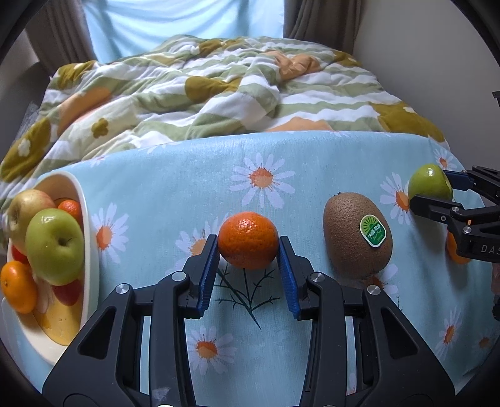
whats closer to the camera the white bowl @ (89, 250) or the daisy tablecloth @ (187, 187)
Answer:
The white bowl sits closer.
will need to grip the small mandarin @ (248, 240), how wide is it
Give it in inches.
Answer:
My estimate is 1.4 in.
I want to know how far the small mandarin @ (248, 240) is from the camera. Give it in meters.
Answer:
I'd say 0.102 m.
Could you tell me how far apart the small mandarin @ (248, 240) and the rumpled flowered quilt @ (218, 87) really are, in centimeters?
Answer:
~50.1 cm
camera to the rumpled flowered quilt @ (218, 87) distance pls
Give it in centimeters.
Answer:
Depth: 48.1 cm.
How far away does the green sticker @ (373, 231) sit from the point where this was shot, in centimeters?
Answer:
About 10.0 cm.
